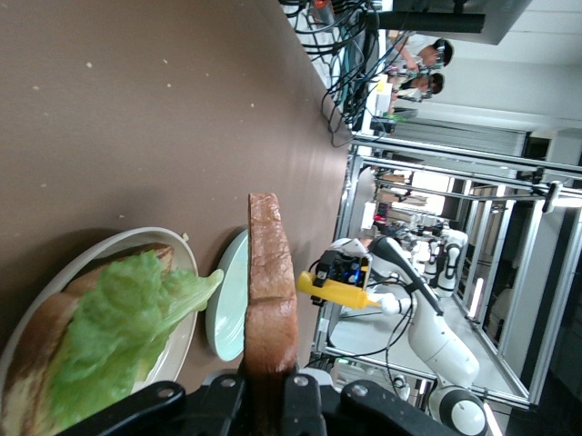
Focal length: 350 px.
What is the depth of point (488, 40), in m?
0.98
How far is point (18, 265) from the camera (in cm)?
20.7
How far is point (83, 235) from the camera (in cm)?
24.8
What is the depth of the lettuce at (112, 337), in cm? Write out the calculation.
Real size ~ 12.1 cm
Edges: (50, 410), (168, 272)
Size in the image = sqrt((168 - 50)**2 + (410 - 272)**2) = 182 px
Depth = focal length * real size / size in the image = 350 * 12.1 / 182 = 23.3 cm
